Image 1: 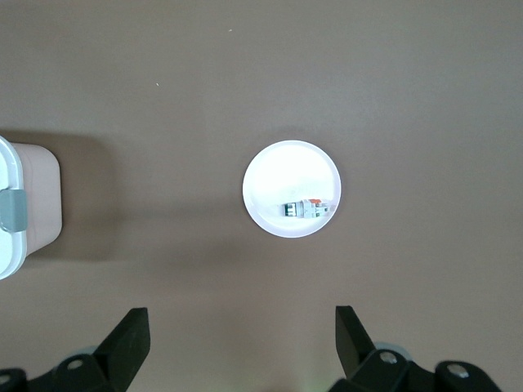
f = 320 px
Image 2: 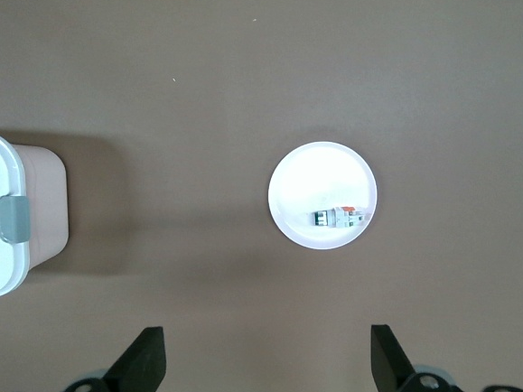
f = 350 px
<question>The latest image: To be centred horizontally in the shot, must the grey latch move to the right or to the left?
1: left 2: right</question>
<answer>2: right</answer>
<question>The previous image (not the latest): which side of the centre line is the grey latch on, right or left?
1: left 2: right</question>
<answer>1: left</answer>
